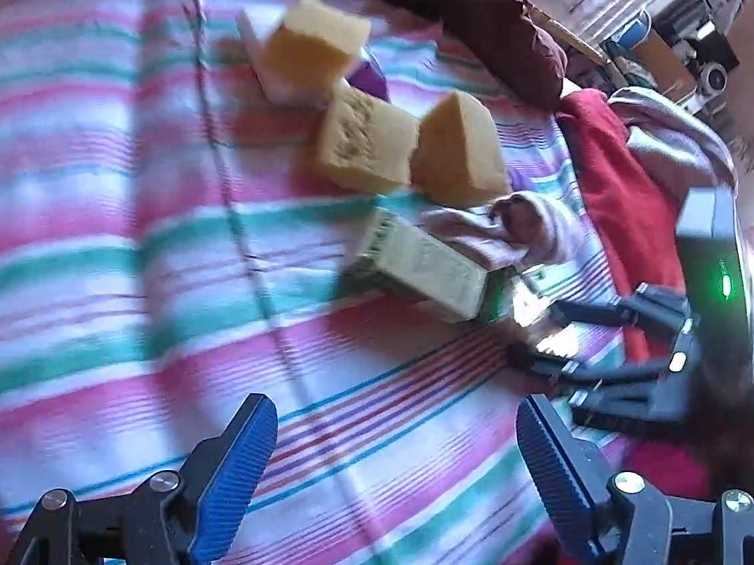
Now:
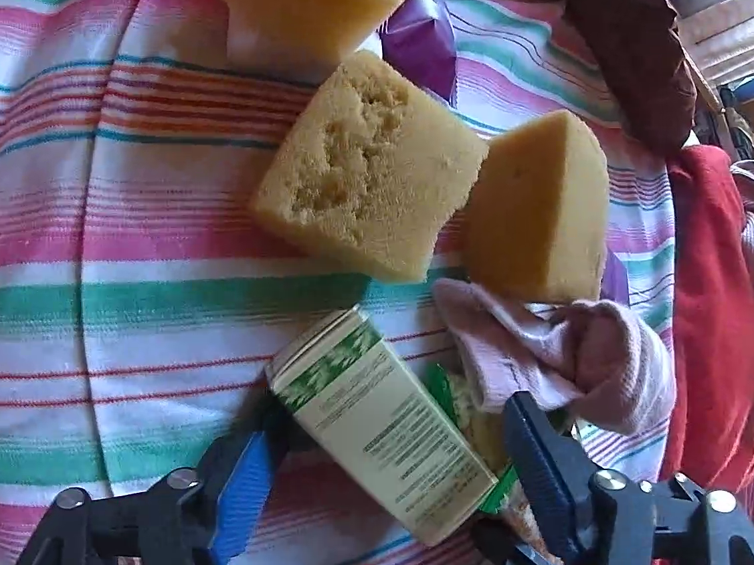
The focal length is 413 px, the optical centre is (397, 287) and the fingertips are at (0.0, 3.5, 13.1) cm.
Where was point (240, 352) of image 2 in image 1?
[327, 240]
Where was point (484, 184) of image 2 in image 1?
[423, 140]
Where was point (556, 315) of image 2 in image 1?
[492, 211]
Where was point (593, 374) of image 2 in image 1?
[526, 235]
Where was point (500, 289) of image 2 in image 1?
[449, 194]
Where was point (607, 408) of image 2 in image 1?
[544, 250]
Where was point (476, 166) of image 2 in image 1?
[416, 130]
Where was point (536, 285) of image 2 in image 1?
[466, 183]
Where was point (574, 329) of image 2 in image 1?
[505, 215]
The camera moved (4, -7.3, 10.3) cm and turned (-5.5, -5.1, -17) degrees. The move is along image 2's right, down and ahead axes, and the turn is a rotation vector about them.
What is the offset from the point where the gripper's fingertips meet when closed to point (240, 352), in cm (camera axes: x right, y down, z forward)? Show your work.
Same point in image 1: (327, 240)
Lens distortion: small
Corrected for the turn = (327, 240) rotated by (5.5, 5.1, 17) degrees = (386, 187)
Parallax in y = 187 - 352 = -165 px
Pixels from centre = 187 - 287 = -100 px
Depth = (focal length · move down - pixels from centre · move ahead) / parallax = (413 · (-7.3) - (-100) · 10.3) / (-165) = (-3014.9 - (-1030)) / (-165) = -1984.9 / (-165) = 12.0 cm
Right of the camera ≈ -4.8 cm
Down from the camera ≈ 2.0 cm
Offset = (right, down, depth) - fingertips = (-4.8, 2.0, 12.0) - (0.0, 3.5, 13.1) = (-4.8, -1.5, -1.1) cm
Between the fingers? maybe
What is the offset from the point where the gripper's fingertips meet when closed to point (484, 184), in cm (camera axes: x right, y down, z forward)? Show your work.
Same point in image 1: (423, 140)
Lens distortion: too large to triangulate
Estimated depth ≈ 17.4 cm
Right of the camera ≈ 3.8 cm
Down from the camera ≈ -4.5 cm
Offset = (right, down, depth) - fingertips = (3.8, -4.5, 17.4) - (0.0, 3.5, 13.1) = (3.8, -8.0, 4.3) cm
Between the fingers? no
